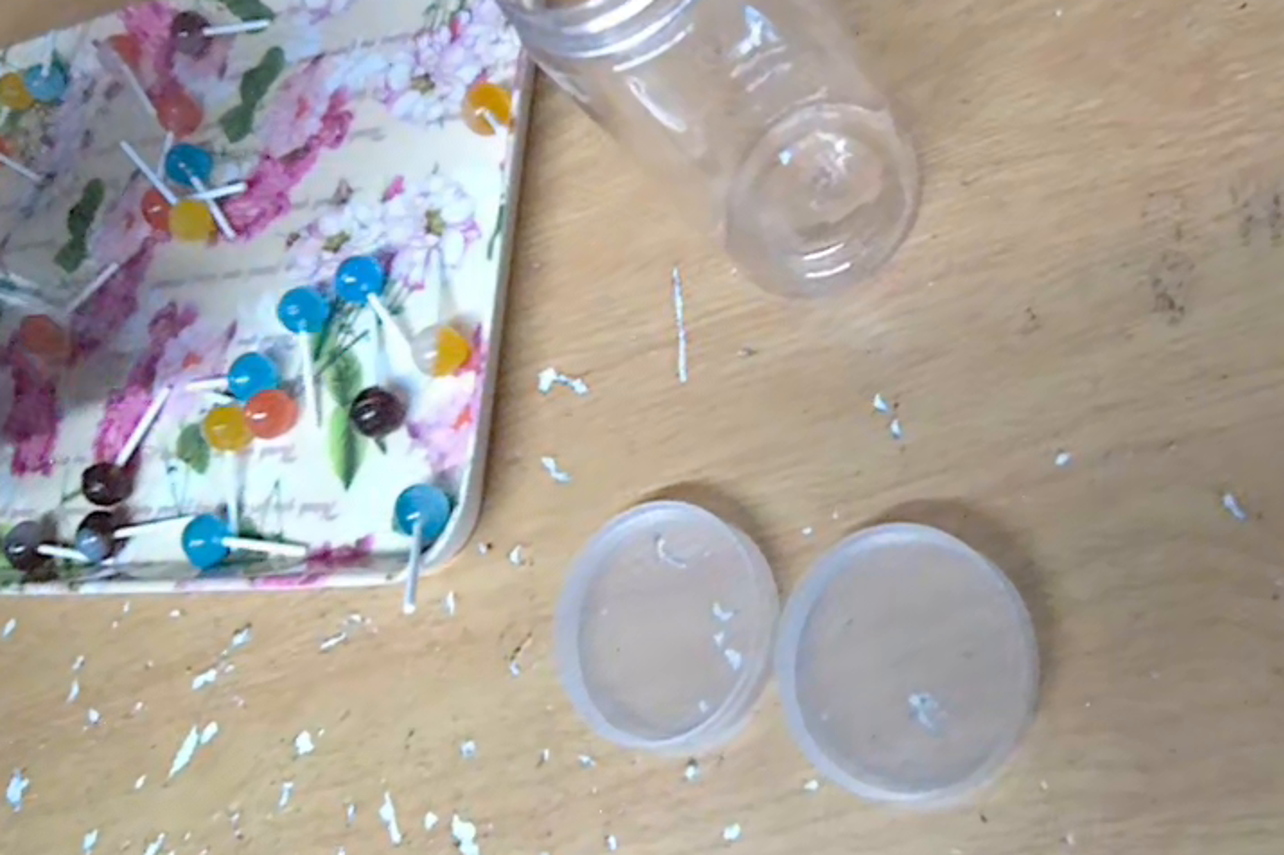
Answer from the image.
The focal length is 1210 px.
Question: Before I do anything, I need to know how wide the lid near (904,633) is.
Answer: It's about 5.6 centimeters across.

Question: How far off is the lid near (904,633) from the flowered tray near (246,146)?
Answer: Approximately 28.2 centimeters.

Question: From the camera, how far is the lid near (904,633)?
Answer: 26.5 centimeters from the camera.

